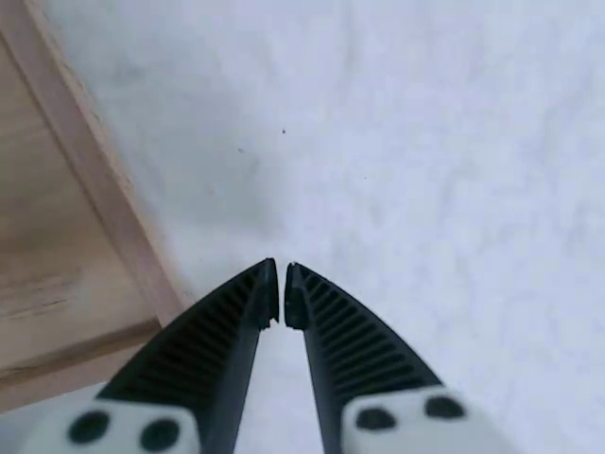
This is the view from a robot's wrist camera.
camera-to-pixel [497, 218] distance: 16.0 cm.
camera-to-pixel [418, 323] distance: 17.4 cm.
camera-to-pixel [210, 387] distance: 8.6 cm.
